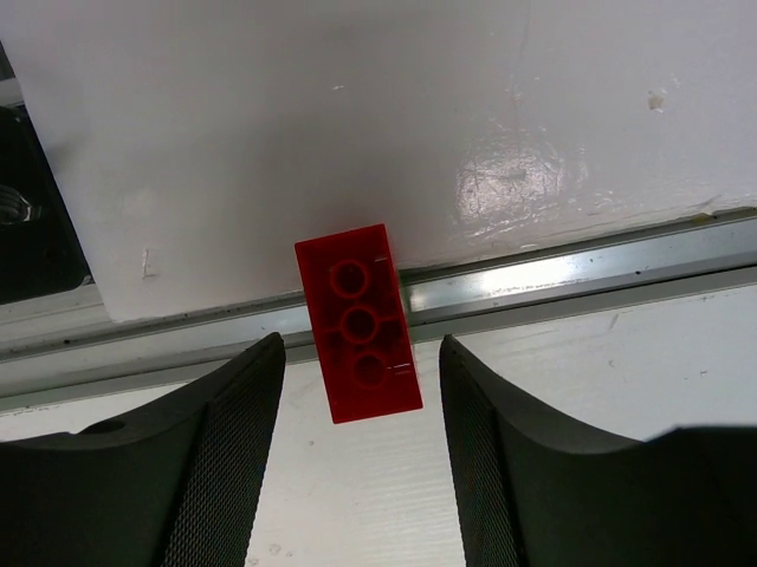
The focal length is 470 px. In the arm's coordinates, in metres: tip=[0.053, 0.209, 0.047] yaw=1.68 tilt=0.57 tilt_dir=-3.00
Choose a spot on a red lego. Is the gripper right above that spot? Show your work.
Red lego: pixel (356, 321)
Where the gripper would land: (360, 334)
Gap right in the picture ~ -0.002 m
Gap up in the picture ~ 0.003 m
Picture right, in the arm's axes = (cos(yaw), sin(yaw)) = (cos(1.68), sin(1.68)) = (-0.109, 0.994)
Picture up, in the arm's axes = (-sin(yaw), cos(yaw)) = (-0.994, -0.109)
Move = gap right * picture right + gap up * picture up = -0.002 * (-0.109, 0.994) + 0.003 * (-0.994, -0.109) = (-0.003, -0.002) m
Target = tip + move = (0.053, 0.209) + (-0.003, -0.002) = (0.050, 0.207) m
Length of the move = sqrt((-0.003)**2 + (-0.002)**2) = 0.004 m
Lined up (within 0.02 m)? 0.004 < 0.02, so yes
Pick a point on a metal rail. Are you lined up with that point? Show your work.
Metal rail: pixel (591, 279)
Where the gripper would land: (360, 334)
Gap right in the picture ~ 0.089 m
Gap up in the picture ~ 0.010 m
Picture right, in the arm's axes = (cos(yaw), sin(yaw)) = (cos(1.68), sin(1.68)) = (-0.109, 0.994)
Picture up, in the arm's axes = (-sin(yaw), cos(yaw)) = (-0.994, -0.109)
Move = gap right * picture right + gap up * picture up = 0.089 * (-0.109, 0.994) + 0.010 * (-0.994, -0.109) = (-0.020, 0.087) m
Target = tip + move = (0.053, 0.209) + (-0.020, 0.087) = (0.033, 0.296) m
Length of the move = sqrt((-0.020)**2 + 0.087**2) = 0.089 m
Lined up (within 0.02 m)? 0.089 >= 0.02, so no
